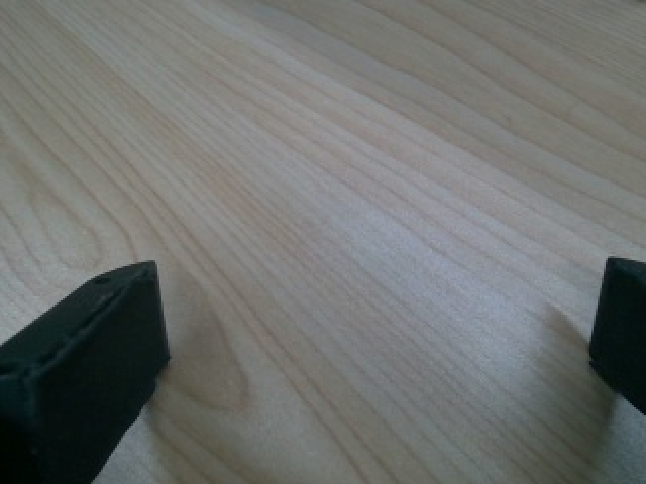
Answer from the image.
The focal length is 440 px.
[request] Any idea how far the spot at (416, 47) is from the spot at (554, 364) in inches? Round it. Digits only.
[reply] 4
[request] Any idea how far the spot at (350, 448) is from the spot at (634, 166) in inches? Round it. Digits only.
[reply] 4
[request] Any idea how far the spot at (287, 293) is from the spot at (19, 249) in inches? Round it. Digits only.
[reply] 3
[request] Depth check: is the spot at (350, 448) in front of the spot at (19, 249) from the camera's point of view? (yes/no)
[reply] Yes
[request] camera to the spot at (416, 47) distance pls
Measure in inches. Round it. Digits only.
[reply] 5
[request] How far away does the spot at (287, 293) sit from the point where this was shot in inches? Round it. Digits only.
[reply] 4
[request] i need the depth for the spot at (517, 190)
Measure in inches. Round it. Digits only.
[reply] 5
